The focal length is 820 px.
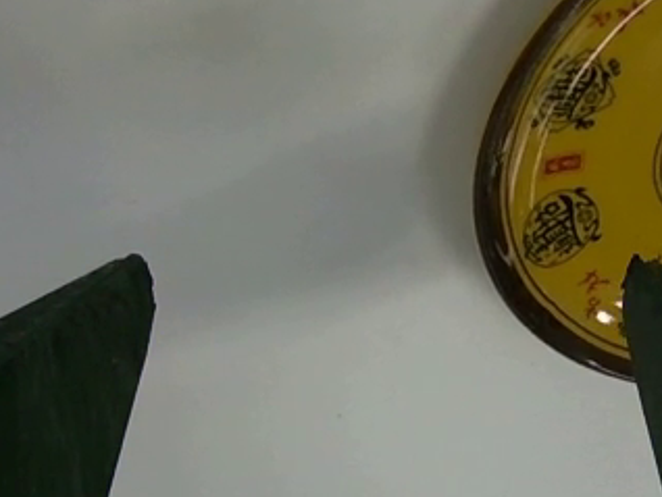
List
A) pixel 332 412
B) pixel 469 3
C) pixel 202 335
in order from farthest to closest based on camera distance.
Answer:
pixel 332 412 → pixel 202 335 → pixel 469 3

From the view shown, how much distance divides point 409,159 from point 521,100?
37 mm

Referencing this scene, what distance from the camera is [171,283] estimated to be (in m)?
0.231

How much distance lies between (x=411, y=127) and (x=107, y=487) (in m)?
0.104

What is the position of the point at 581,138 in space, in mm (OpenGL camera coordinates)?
(61, 27, -192)

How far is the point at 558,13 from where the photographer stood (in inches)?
6.26

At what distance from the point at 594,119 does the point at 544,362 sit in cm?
9.0

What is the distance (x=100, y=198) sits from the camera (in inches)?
8.39

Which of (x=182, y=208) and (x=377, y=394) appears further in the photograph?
(x=377, y=394)

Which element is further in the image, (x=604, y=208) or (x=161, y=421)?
(x=161, y=421)

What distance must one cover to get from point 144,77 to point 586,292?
0.417ft

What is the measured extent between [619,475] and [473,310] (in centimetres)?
10.1

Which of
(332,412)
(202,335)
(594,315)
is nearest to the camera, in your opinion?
(594,315)

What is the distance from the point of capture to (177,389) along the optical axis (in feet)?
0.852

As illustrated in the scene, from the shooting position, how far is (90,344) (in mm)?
130

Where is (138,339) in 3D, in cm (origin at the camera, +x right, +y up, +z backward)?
(-3.4, -1.6, -15.0)

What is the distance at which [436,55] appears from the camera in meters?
0.184

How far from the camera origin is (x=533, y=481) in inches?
11.39

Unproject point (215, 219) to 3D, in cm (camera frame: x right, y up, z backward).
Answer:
(-3.0, 0.8, -21.7)

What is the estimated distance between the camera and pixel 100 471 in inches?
5.31

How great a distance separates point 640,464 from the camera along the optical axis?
0.283m

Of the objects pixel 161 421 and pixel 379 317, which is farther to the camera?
pixel 161 421

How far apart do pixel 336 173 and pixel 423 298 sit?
0.162 feet
